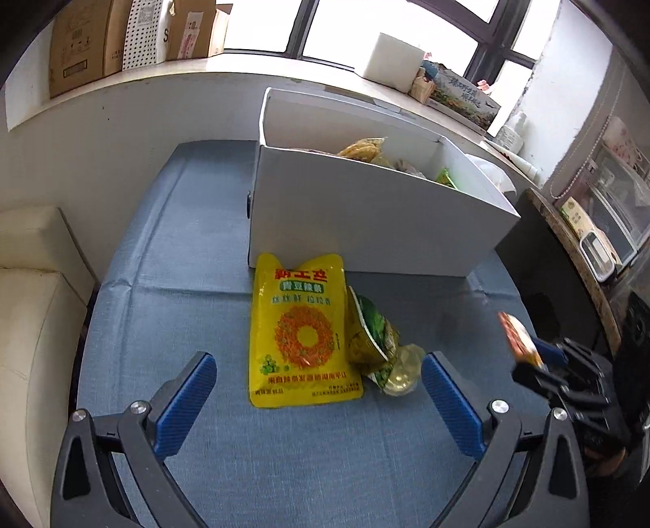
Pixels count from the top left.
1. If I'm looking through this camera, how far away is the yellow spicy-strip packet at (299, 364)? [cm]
about 17.5 cm
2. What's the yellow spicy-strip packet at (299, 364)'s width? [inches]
about 3.0 in
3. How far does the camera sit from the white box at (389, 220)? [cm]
about 20.1 cm
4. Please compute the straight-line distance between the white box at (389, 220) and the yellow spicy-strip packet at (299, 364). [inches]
about 5.3 in
